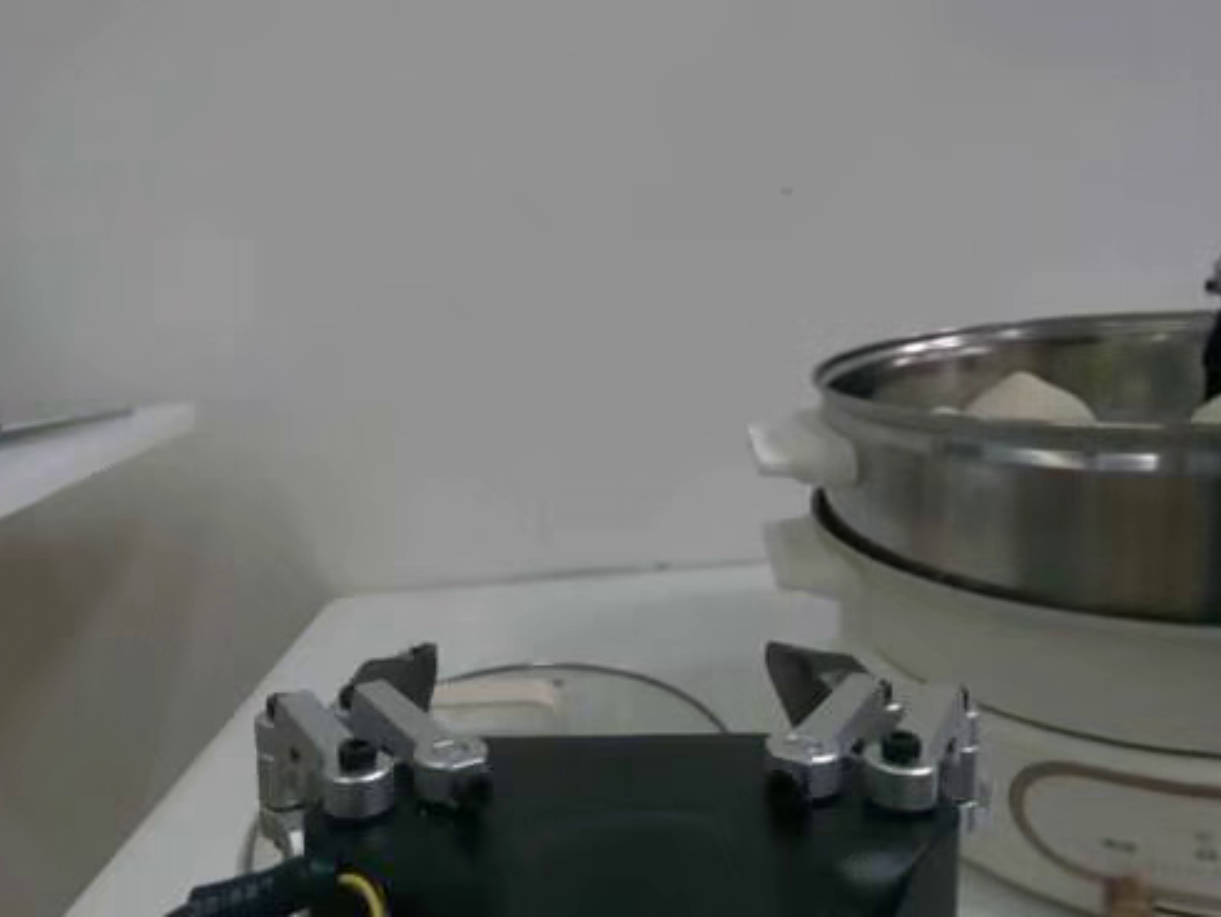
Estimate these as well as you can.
Input: How far is the handle located at x=806, y=454 from where the picture was taken?
Output: about 38.7 cm
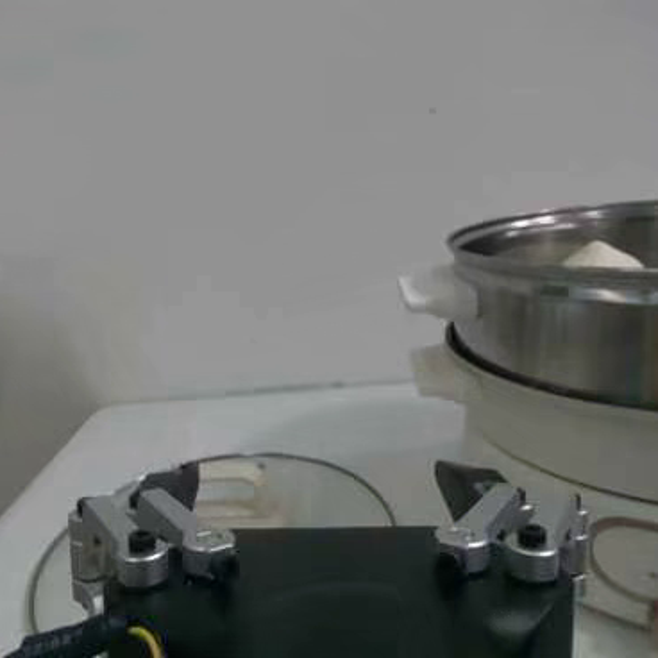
Input: How far is the handle located at x=438, y=295 from where the picture was taken?
Output: about 38.0 cm
